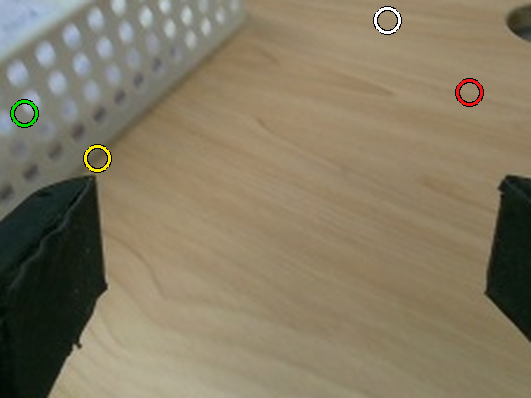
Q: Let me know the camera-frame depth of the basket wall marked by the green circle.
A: 20.9 centimetres
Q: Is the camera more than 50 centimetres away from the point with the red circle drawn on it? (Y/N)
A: N
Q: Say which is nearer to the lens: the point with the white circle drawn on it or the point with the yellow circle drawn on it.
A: the point with the yellow circle drawn on it
